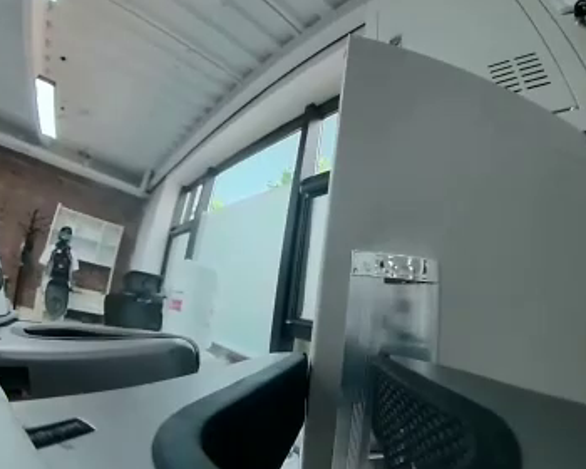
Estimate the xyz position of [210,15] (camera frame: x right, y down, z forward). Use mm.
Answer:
(-625, -1481, 1402)

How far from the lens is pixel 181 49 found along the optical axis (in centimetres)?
170.5

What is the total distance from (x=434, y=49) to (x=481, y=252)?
0.371 metres

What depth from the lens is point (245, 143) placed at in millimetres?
2417

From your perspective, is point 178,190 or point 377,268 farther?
point 178,190

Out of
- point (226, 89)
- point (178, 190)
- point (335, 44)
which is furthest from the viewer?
point (178, 190)

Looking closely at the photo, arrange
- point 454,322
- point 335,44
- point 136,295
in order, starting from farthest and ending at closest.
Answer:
1. point 136,295
2. point 335,44
3. point 454,322

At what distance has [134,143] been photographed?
3184 millimetres

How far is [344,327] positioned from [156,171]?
176.91 inches

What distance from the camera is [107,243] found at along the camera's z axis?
12.122ft

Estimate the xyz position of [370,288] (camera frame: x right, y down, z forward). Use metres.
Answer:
(0.034, 0.025, 0.108)

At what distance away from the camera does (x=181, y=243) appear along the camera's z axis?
318.4 centimetres

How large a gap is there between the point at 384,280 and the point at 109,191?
484.9 centimetres

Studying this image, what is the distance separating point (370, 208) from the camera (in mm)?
114

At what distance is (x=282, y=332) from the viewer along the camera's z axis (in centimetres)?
138.5

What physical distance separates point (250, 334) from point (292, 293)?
55.2 centimetres

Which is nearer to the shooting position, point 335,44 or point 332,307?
point 332,307

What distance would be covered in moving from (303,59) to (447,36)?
148.3 cm

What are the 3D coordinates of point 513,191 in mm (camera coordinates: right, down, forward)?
(124, -24, 110)

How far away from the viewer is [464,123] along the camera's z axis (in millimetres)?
118

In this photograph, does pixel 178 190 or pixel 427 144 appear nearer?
pixel 427 144

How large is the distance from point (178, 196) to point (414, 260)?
4.035 metres

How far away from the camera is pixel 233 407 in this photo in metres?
0.066
